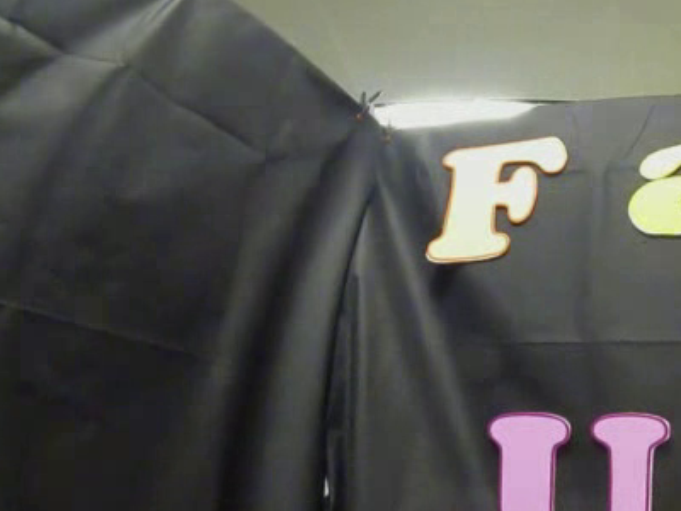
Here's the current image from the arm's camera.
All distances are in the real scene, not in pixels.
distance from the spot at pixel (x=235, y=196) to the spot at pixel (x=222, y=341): 0.260 m.
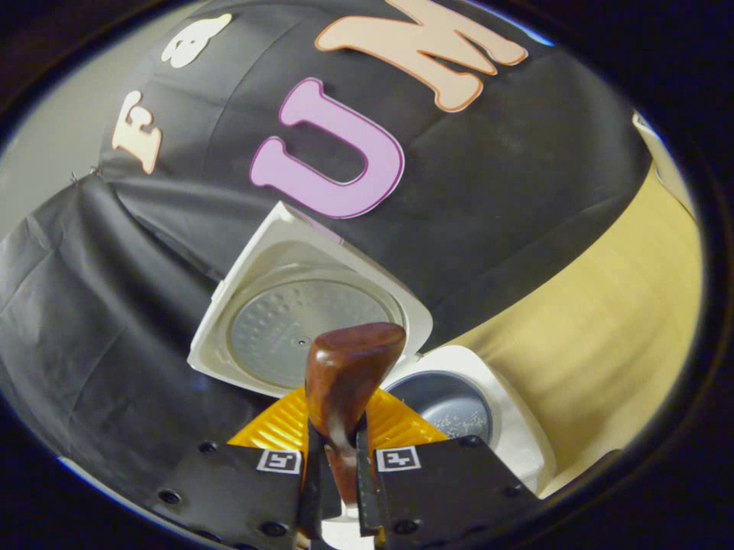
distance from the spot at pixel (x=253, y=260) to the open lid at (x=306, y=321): 0.078 m.
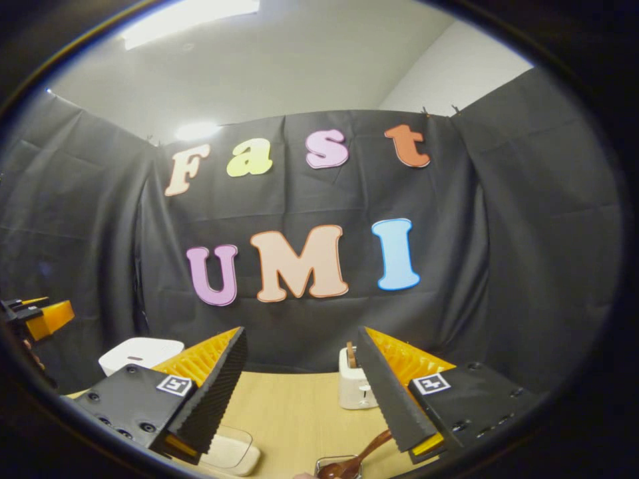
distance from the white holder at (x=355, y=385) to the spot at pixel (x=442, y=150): 1.236 m.
